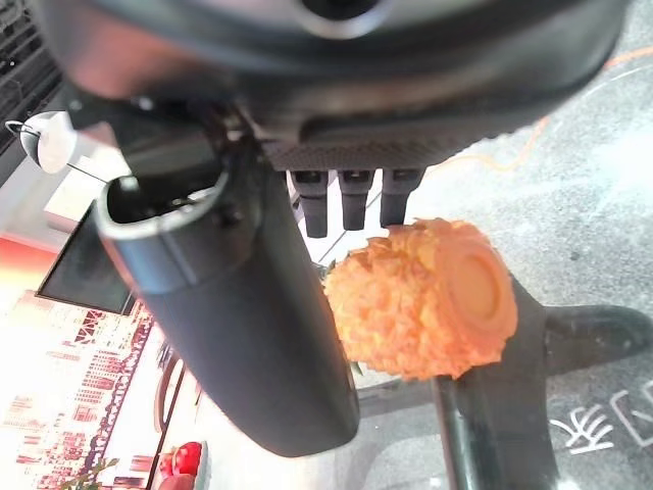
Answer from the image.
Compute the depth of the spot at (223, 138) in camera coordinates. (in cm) That's 5.3 centimeters.
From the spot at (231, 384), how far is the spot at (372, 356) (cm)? Estimated: 6.5 centimeters.
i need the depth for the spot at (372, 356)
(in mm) About 120 millimeters from the camera.
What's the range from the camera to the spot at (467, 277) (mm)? 119 millimeters, roughly.
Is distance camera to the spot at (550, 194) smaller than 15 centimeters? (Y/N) N
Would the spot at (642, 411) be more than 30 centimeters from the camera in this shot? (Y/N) N
